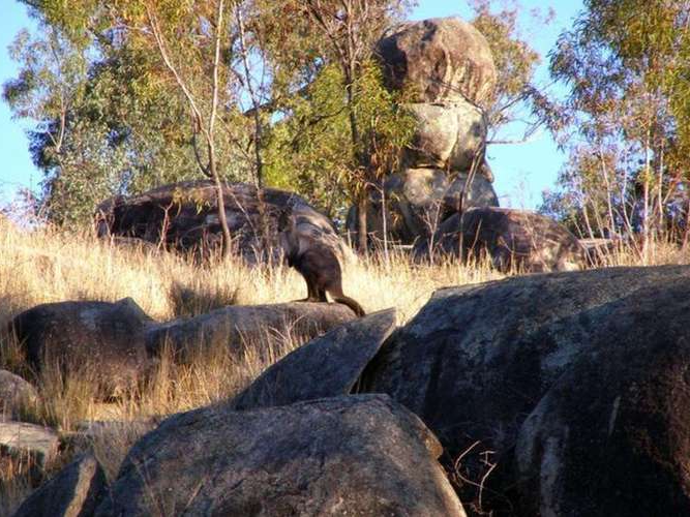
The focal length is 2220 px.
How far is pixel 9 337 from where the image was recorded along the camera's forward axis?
57.7 ft

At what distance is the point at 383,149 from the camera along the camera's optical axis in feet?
129

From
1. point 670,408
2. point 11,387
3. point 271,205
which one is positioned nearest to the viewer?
point 670,408

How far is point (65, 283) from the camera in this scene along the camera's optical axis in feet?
72.8

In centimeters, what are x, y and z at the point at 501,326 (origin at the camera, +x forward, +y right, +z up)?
(934, 66, -29)

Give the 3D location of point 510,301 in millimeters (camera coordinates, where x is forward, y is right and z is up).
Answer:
(9574, 714, -185)

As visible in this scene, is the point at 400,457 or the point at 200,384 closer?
the point at 400,457

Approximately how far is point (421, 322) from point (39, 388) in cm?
668

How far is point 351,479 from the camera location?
23.2 ft

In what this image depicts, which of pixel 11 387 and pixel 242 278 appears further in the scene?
pixel 242 278

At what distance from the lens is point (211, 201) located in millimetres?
32677

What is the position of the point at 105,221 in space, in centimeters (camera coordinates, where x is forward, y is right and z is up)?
(3195, -346, 53)

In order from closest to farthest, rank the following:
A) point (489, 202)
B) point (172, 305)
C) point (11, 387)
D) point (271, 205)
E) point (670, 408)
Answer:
point (670, 408)
point (11, 387)
point (172, 305)
point (271, 205)
point (489, 202)

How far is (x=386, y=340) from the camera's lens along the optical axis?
10.5 m

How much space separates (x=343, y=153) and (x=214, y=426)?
31.3 metres

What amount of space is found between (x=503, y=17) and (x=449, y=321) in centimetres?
6270

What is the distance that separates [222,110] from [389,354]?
34.1m

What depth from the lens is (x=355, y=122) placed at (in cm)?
3869

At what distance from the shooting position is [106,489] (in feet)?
27.3

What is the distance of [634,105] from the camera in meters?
37.0

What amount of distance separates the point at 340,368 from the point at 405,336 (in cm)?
34

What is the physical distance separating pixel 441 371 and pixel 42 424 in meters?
5.86

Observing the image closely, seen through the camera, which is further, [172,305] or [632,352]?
[172,305]
